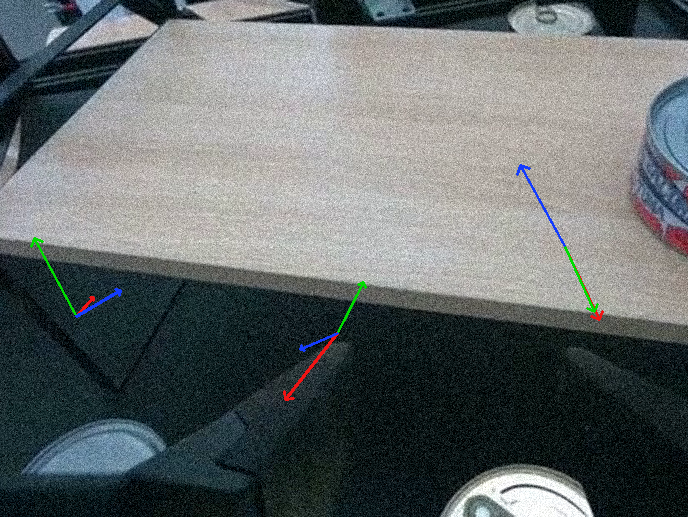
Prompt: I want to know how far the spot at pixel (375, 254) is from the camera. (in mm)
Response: About 210 mm from the camera.

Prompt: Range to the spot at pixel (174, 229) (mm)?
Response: The camera is 236 mm from the spot at pixel (174, 229).

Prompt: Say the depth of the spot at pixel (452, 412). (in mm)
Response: Close to 316 mm.

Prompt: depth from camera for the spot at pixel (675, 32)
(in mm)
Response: The spot at pixel (675, 32) sits about 546 mm away.

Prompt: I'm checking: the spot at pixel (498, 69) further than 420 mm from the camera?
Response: no

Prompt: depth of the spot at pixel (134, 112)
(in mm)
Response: It's 301 mm away.

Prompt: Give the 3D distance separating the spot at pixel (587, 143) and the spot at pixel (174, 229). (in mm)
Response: roughly 186 mm

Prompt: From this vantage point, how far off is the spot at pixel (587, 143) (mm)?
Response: The camera is 235 mm from the spot at pixel (587, 143).

